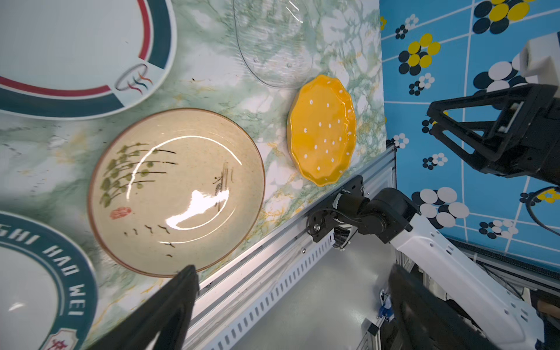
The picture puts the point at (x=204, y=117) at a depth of 0.223 m.
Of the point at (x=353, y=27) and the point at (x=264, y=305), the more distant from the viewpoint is the point at (x=353, y=27).
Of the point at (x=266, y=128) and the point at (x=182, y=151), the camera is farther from the point at (x=266, y=128).
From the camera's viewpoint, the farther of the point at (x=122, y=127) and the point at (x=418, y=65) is the point at (x=418, y=65).
